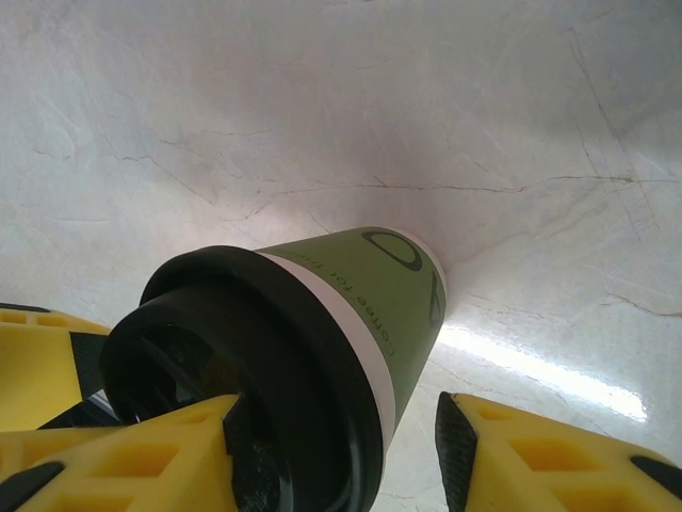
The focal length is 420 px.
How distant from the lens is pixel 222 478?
74mm

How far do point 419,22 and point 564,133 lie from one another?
0.074 meters

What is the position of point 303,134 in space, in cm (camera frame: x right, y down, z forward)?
(-1.7, -6.2, 21.2)

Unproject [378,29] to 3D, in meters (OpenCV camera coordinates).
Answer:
(0.019, -0.099, 0.181)

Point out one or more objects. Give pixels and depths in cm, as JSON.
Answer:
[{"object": "cup", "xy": [373, 288], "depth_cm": 12.6}]

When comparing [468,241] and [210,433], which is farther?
[468,241]

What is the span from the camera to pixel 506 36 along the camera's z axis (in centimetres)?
15.8

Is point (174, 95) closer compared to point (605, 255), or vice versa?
point (605, 255)

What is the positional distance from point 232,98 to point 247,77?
0.015 metres

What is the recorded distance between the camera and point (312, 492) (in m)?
0.092

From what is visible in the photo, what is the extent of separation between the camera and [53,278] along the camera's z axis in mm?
373

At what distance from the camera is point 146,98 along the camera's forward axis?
260 mm

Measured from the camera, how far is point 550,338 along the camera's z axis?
17.8 centimetres

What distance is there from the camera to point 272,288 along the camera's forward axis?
99 millimetres

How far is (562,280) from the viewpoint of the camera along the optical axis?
170 millimetres

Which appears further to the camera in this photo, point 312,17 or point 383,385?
point 312,17

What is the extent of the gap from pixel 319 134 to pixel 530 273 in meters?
0.117

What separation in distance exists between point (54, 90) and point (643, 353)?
1.279 ft
